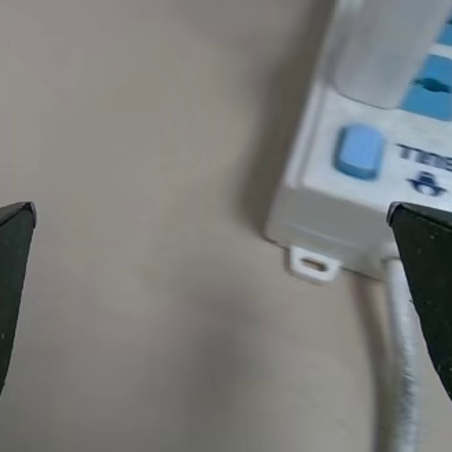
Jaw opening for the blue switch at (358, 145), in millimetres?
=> 14 mm
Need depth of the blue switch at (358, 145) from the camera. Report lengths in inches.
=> 6.4 in
